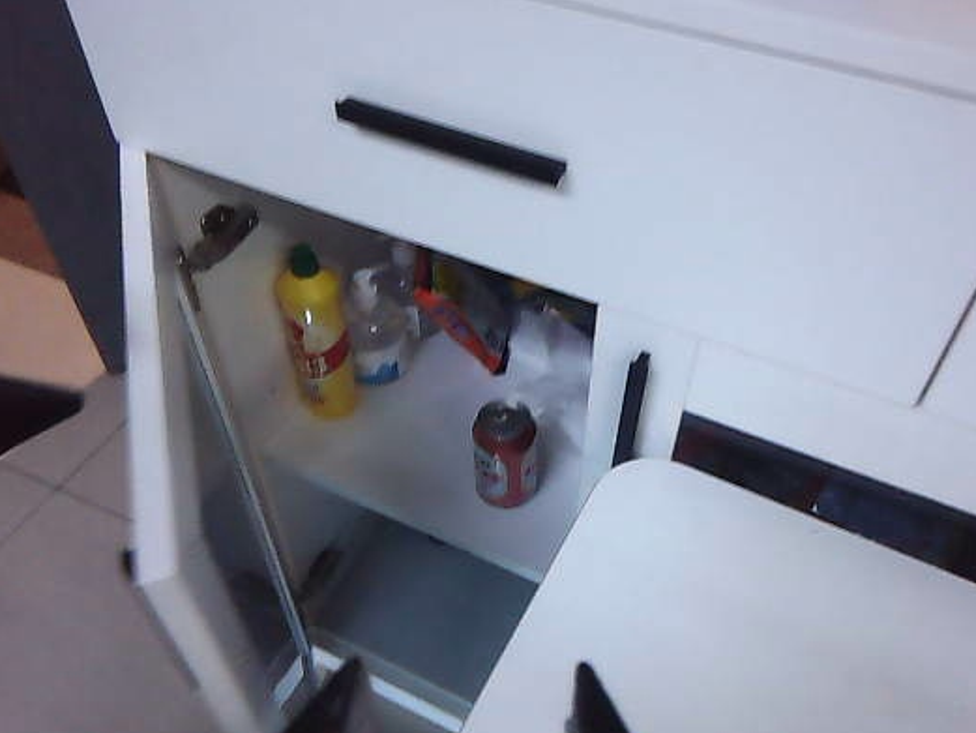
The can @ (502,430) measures 6.3 centimeters across.
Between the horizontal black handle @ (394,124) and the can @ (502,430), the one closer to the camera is the horizontal black handle.
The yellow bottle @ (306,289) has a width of 6.3 centimeters.
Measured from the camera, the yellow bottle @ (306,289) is 88.2 centimeters away.
